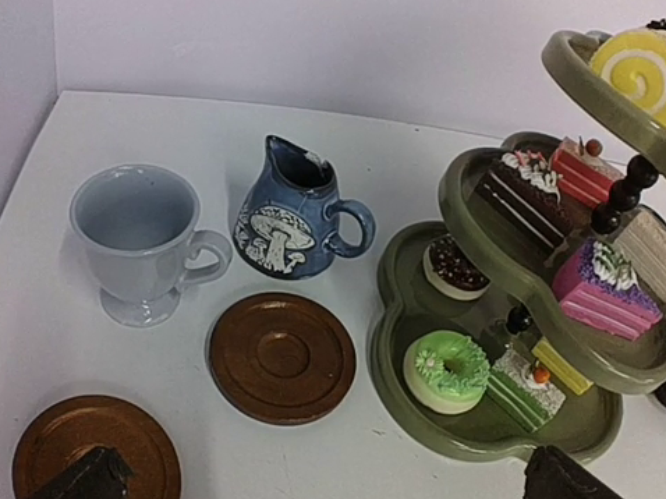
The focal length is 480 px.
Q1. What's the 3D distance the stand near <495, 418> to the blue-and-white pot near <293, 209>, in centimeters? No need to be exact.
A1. Approximately 23 cm.

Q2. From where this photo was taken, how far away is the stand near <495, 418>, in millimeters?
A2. It's about 348 mm away.

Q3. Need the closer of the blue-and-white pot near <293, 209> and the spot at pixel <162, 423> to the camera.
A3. It's the spot at pixel <162, 423>.

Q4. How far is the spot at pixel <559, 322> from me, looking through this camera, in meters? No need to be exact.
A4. The spot at pixel <559, 322> sits about 0.25 m away.

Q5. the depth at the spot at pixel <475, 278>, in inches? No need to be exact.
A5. That's 17 in.

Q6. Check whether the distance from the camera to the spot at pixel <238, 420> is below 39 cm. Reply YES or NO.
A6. YES

